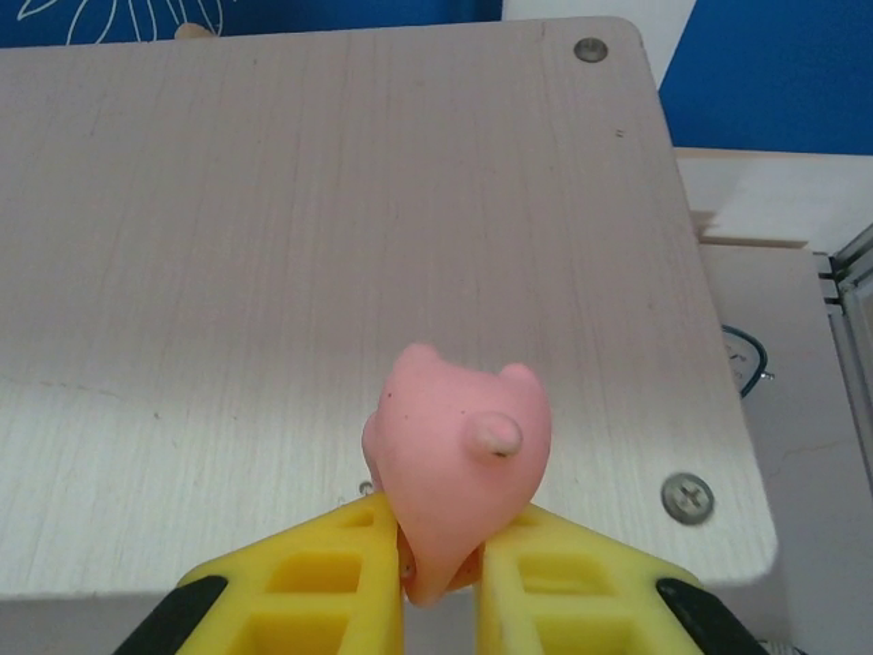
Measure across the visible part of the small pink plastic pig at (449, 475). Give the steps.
Physical span ~ 3.8 cm
Edges: (423, 604), (471, 370)
Apparent span = sqrt((471 - 423)**2 + (604 - 370)**2) = 239 px
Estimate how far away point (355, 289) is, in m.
0.159
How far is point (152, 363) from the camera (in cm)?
15.2
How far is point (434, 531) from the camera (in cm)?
7.3
